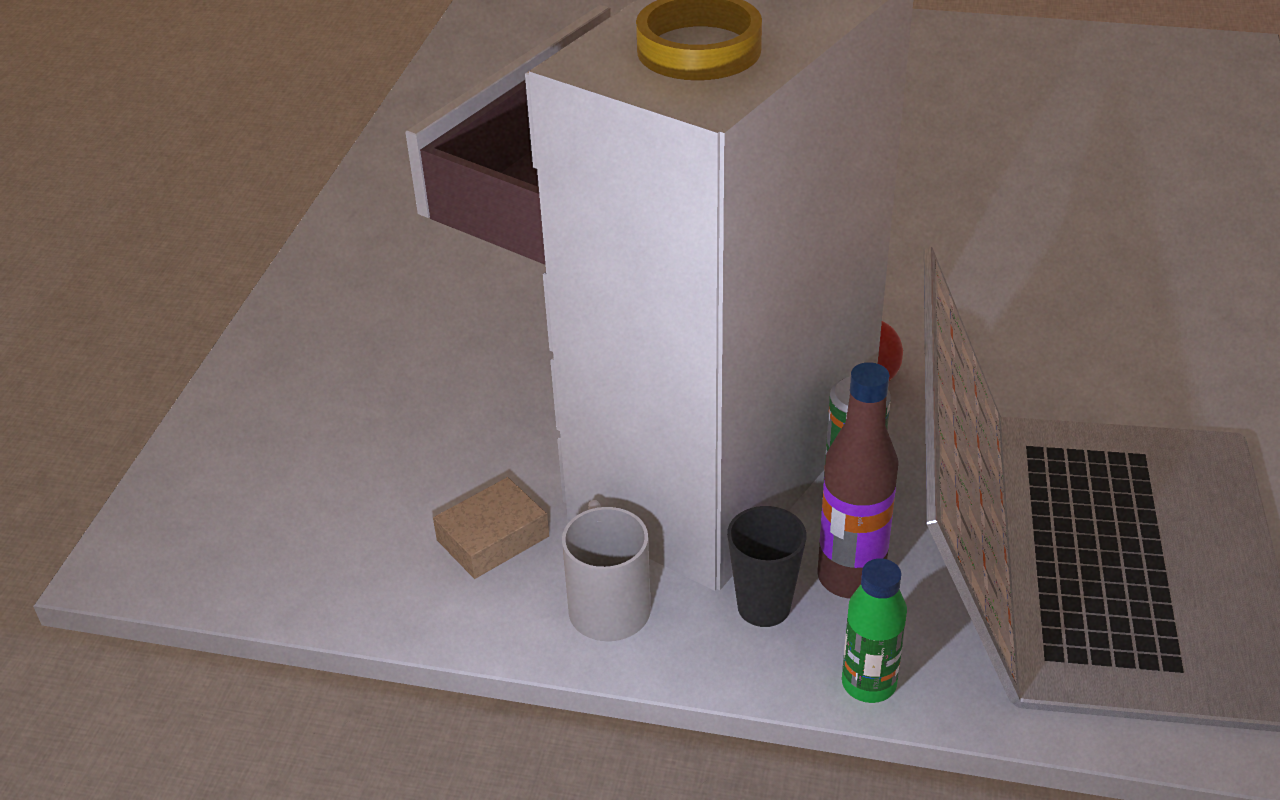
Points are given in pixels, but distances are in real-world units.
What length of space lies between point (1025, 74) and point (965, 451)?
92.7 centimetres

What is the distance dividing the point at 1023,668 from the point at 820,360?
0.313 metres

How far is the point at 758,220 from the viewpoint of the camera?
3.592ft

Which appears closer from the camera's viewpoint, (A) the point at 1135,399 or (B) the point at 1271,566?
(B) the point at 1271,566

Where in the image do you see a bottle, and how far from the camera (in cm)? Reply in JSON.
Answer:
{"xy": [874, 633], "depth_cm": 114.9}

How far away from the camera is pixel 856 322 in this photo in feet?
4.408

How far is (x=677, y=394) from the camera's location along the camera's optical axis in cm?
118.1

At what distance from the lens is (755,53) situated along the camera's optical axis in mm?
1070

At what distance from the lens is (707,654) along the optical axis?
1248 millimetres

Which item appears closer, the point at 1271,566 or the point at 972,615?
the point at 972,615

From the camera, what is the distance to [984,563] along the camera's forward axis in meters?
1.191

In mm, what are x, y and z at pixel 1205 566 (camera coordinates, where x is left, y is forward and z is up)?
(-496, 1291, -146)

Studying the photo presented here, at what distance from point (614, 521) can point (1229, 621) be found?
527 millimetres

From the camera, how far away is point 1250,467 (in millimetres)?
1384

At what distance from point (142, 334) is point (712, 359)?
176.8 centimetres

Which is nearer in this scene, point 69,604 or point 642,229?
point 642,229

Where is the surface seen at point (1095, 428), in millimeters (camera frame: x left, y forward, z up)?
(-442, 1431, -28)

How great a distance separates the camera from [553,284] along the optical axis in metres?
1.195
